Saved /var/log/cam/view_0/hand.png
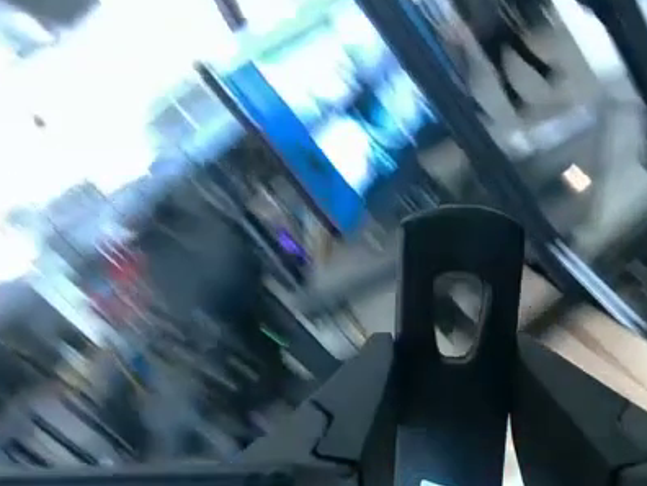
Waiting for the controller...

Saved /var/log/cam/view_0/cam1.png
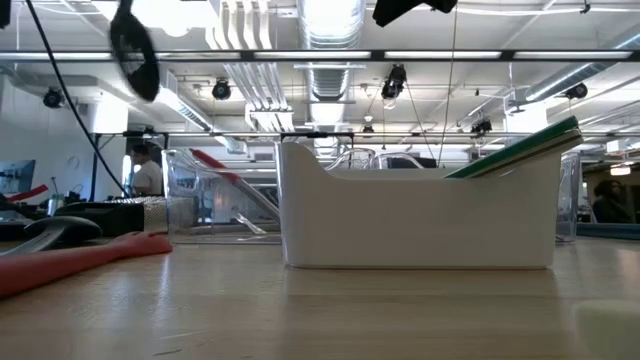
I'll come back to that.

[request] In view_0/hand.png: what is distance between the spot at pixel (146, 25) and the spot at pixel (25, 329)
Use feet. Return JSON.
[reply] {"value_ft": 7.3}
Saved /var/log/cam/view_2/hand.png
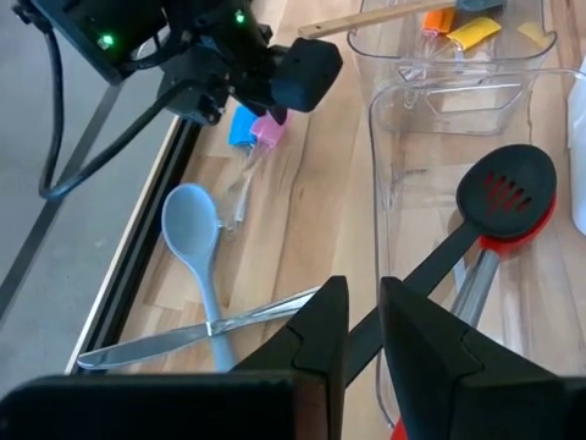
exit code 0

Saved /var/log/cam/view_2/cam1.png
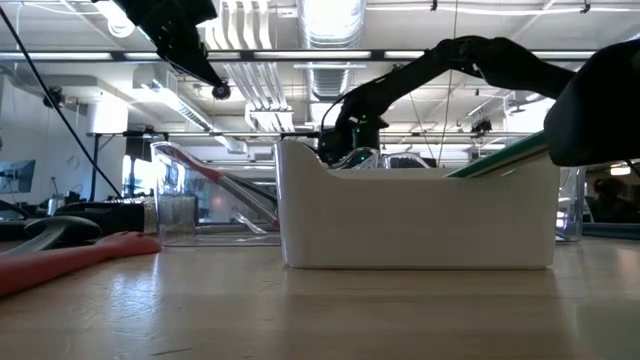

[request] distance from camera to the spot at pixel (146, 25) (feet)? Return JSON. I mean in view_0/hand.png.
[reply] {"value_ft": 11.8}
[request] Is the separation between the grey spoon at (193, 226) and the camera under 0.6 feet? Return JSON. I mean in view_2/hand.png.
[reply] {"value": false}
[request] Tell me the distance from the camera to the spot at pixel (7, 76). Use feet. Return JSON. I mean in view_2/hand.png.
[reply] {"value_ft": 6.9}
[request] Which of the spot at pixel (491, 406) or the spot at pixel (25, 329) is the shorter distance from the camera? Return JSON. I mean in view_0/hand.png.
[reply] {"value": "spot at pixel (491, 406)"}
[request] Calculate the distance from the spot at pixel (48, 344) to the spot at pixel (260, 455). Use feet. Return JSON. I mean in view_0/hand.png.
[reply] {"value_ft": 14.5}
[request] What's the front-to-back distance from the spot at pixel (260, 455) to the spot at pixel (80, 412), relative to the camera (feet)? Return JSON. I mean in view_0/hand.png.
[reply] {"value_ft": 13.1}
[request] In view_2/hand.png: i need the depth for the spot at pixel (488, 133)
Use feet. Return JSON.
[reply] {"value_ft": 1.3}
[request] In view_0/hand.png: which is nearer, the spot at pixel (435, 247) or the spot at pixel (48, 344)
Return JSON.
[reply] {"value": "spot at pixel (435, 247)"}
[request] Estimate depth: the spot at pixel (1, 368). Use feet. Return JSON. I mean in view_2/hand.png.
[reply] {"value_ft": 4.5}
